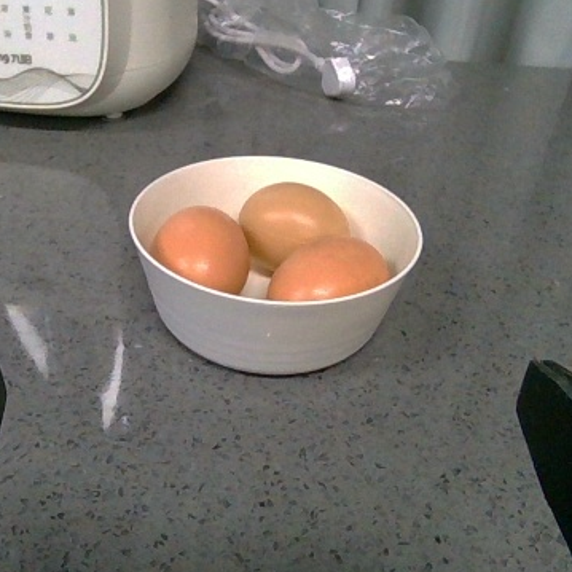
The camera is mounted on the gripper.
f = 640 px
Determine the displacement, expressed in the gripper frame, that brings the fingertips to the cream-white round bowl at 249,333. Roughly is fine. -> Move the gripper 0.01 m to the right, 0.08 m down and 0.10 m forward.
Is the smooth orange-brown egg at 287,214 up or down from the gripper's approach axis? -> You'd move down.
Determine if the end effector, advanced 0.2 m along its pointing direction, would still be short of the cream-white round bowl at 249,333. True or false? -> false
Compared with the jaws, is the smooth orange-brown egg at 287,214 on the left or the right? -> From what I can see, right.
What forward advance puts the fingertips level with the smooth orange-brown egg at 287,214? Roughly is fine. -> 0.17 m ahead.
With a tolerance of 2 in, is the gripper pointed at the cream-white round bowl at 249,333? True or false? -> false
